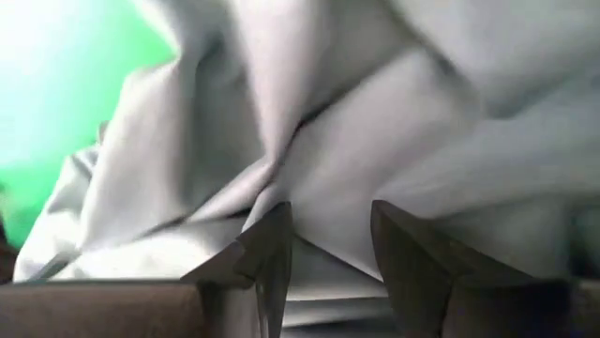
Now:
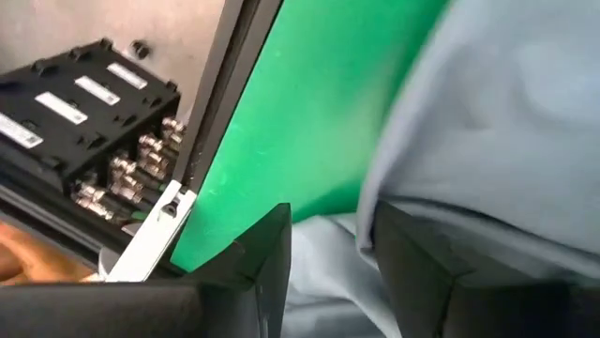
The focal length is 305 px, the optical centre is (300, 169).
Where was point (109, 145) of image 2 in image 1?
out of view
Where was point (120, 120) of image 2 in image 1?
out of view
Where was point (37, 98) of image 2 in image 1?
out of view
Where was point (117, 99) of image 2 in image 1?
out of view
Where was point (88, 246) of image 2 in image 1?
out of view
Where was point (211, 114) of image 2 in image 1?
out of view
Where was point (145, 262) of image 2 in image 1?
out of view
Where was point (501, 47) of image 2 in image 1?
out of view
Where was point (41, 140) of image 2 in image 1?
out of view
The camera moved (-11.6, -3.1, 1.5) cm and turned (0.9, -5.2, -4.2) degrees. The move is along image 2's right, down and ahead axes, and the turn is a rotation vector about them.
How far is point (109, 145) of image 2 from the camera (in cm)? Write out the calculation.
In image 1: out of view, so can't triangulate
Estimated depth ≈ 28.4 cm
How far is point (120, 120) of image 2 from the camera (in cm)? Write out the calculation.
In image 1: out of view, so can't triangulate
Estimated depth ≈ 30.5 cm
